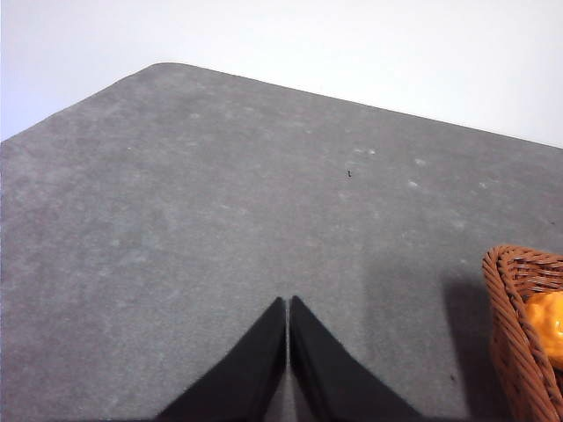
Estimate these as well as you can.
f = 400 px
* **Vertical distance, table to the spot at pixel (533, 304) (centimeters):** 5.2
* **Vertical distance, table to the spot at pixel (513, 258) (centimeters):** 6.5
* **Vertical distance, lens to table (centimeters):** 21.3
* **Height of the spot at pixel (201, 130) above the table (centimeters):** 0.0
